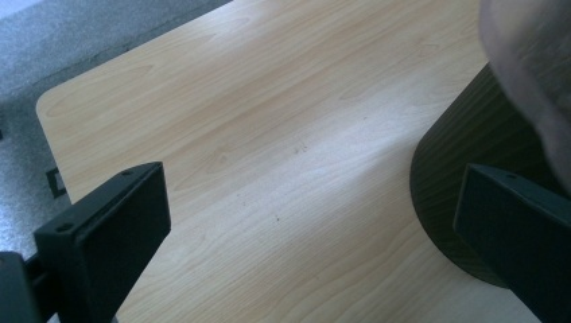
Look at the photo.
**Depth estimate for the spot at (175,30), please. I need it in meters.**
0.394 meters.

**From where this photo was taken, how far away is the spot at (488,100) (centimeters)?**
19.4 centimeters.

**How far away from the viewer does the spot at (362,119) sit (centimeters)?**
34.5 centimeters.

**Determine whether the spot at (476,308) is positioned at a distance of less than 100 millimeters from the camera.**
No.

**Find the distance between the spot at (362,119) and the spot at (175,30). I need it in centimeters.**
27.6 centimeters.

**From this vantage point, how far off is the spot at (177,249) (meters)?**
0.300 meters.

